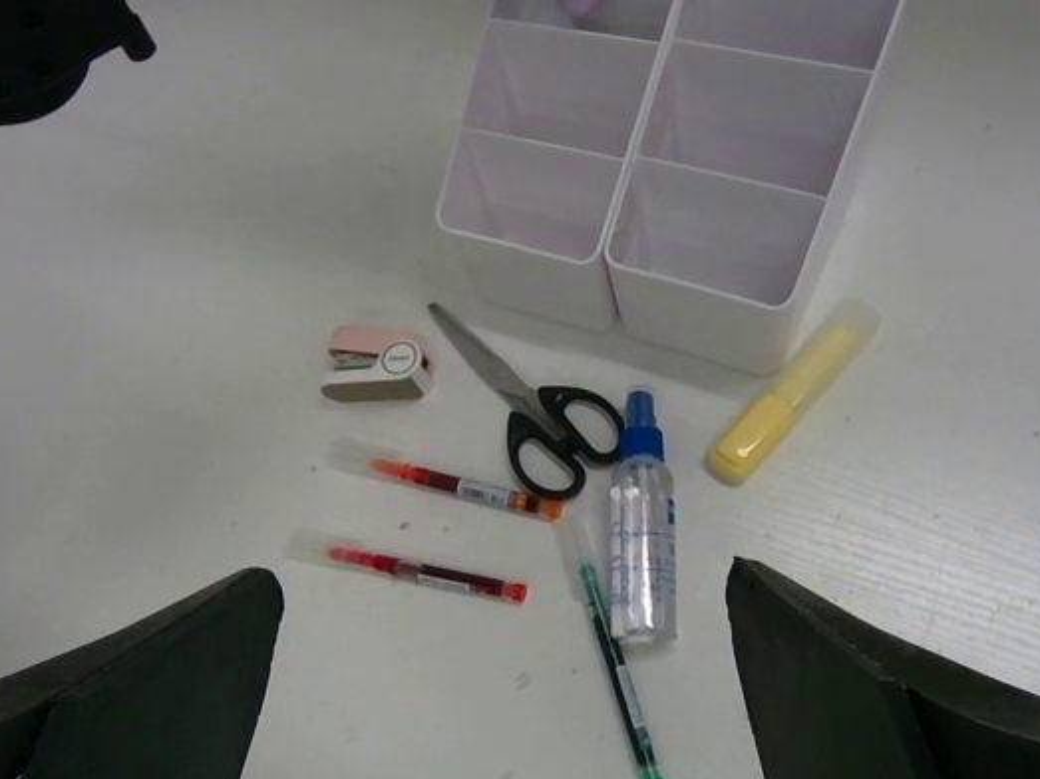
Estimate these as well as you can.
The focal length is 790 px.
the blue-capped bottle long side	13.1cm.
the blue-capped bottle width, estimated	3.2cm.
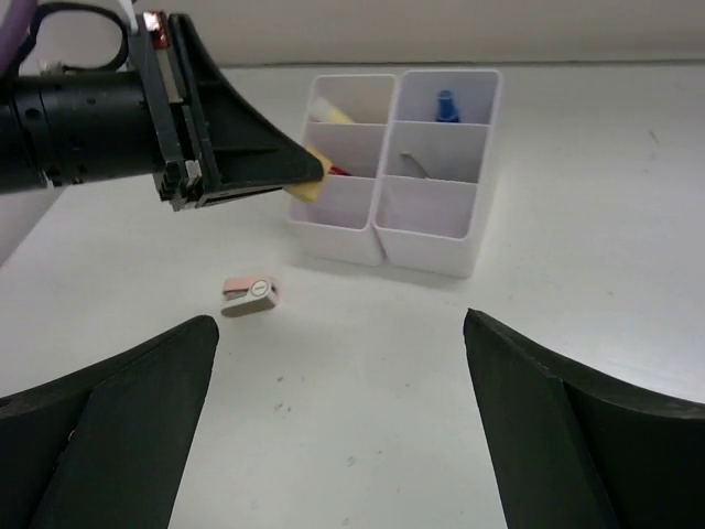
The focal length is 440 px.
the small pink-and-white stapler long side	6.3cm.
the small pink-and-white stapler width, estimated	3.9cm.
